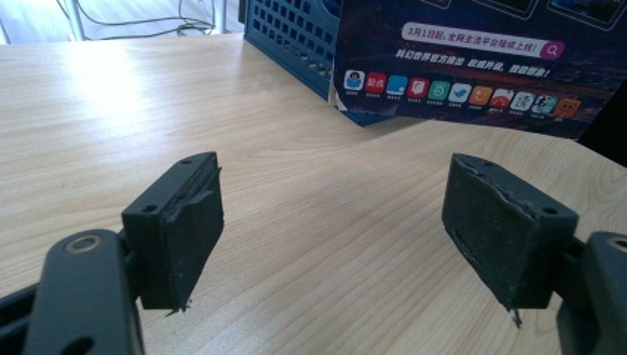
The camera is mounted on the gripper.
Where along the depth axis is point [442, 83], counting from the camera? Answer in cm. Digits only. 19
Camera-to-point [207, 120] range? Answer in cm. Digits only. 30
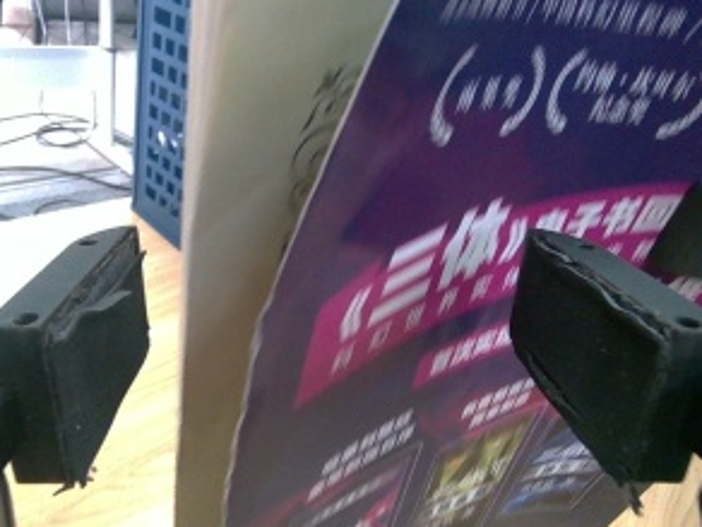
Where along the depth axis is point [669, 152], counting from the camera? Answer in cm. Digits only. 12
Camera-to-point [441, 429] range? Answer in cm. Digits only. 15
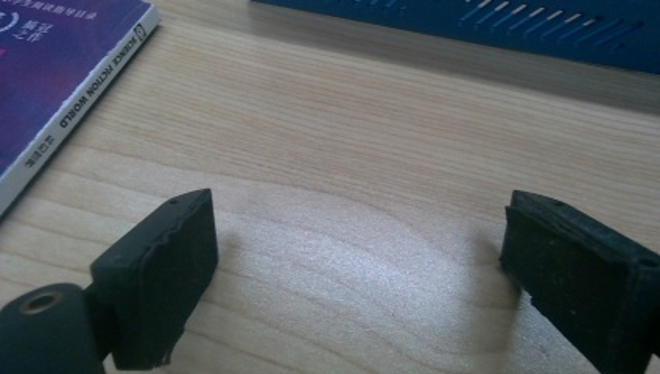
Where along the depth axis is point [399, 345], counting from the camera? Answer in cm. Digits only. 9
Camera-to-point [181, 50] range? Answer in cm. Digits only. 14
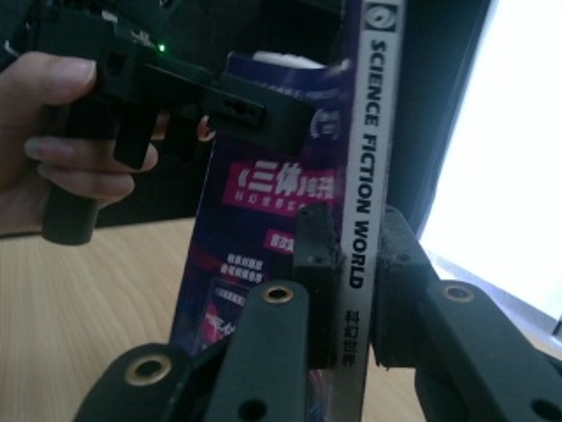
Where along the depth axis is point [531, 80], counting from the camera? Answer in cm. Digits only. 149
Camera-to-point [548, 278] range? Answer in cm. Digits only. 152
